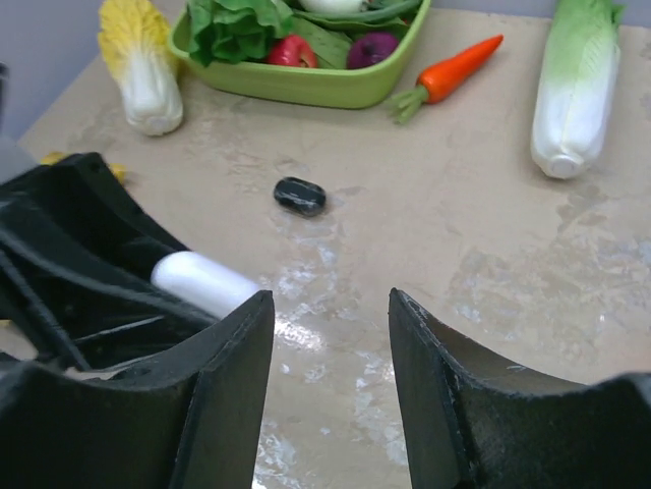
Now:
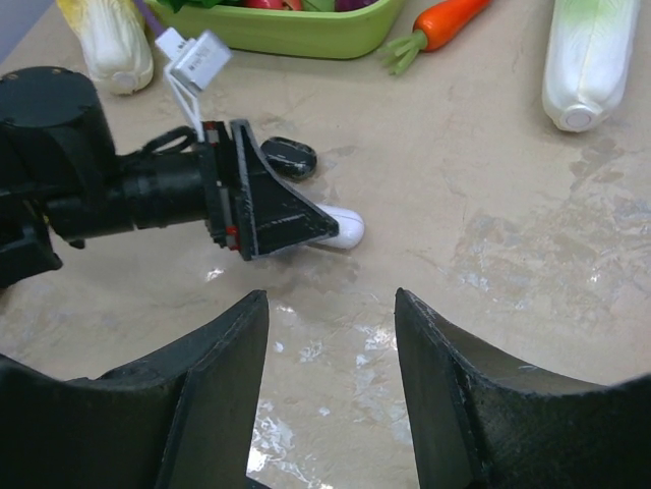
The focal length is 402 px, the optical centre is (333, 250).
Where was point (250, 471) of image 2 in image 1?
[255, 482]
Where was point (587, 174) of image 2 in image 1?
[573, 217]
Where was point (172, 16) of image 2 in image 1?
[203, 70]
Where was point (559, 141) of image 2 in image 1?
[548, 186]
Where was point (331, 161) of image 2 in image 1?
[339, 200]
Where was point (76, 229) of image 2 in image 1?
moved
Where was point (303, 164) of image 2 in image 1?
[313, 202]
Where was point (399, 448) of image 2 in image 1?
[393, 468]
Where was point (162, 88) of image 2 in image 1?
[190, 131]
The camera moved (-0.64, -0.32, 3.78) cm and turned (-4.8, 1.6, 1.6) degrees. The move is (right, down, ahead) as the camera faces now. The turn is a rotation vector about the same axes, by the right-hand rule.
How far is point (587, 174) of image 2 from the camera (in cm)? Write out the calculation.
In image 1: (573, 217)
Lens distortion: small
Corrected for the turn = (573, 217) rotated by (4.8, -1.6, -1.6) degrees = (559, 177)
Disparity in x = 559 - 587 = -28 px
Pixels from centre = 559 - 333 = 226 px
Depth = (focal length * move right - pixels from centre * move ahead) / disparity = (402 * (-0.64) - 226 * 3.78) / (-28) = (-257.28 - 854.28) / (-28) = -1111.56 / (-28) = 39.7 cm
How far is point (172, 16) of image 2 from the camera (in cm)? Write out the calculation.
In image 1: (203, 70)
Lens distortion: small
Corrected for the turn = (203, 70) rotated by (4.8, -1.6, -1.6) degrees = (179, 30)
Disparity in y = 30 - 16 = 14 px
Pixels from centre = 30 - 250 = -220 px
Depth = (focal length * move down - pixels from centre * move ahead) / disparity = (402 * (-0.32) - (-220) * 3.78) / 14 = (-128.64 - (-831.6)) / 14 = 702.96 / 14 = 50.2 cm
